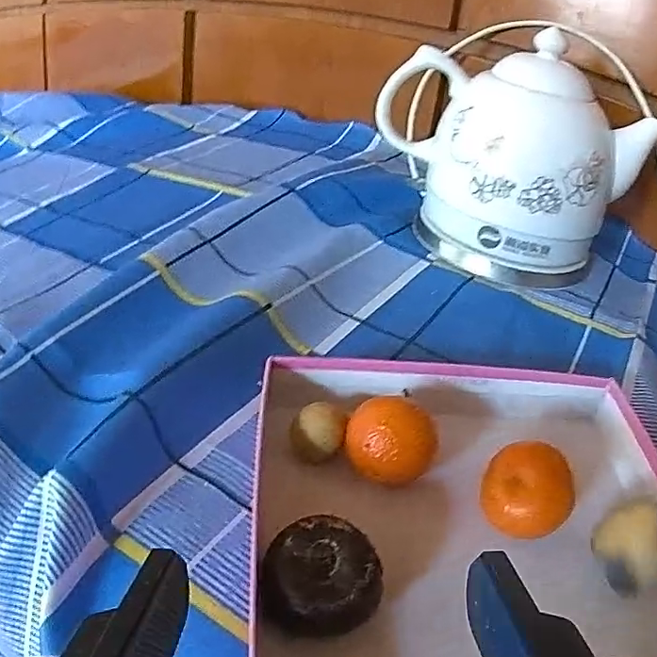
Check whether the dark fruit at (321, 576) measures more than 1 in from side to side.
yes
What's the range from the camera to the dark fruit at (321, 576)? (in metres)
approximately 0.193 m
